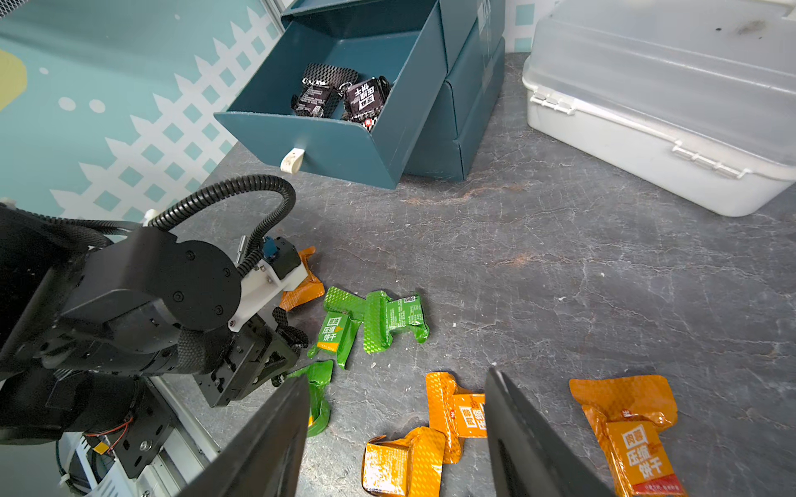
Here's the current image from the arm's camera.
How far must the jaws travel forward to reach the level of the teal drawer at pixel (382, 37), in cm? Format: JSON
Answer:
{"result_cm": 34.9}
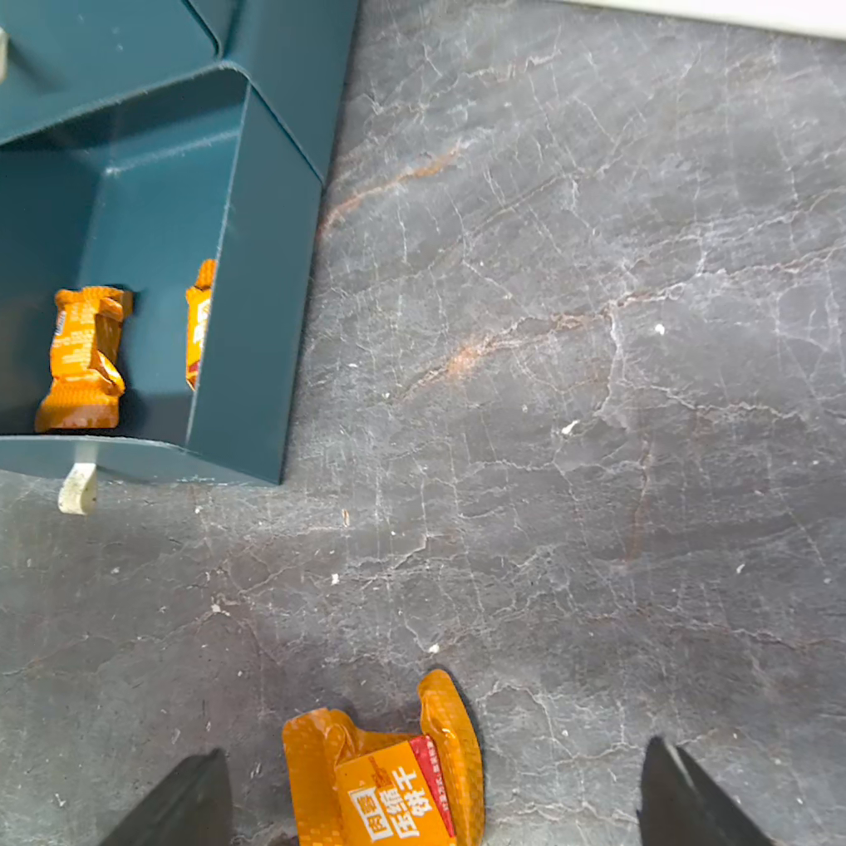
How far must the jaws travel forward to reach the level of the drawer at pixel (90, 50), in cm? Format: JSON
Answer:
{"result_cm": 22.0}
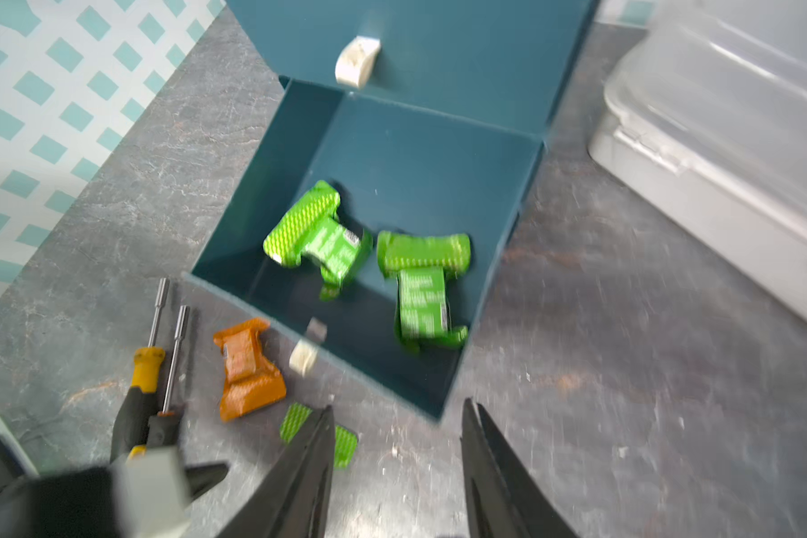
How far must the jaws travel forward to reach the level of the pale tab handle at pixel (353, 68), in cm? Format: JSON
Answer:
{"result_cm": 10.5}
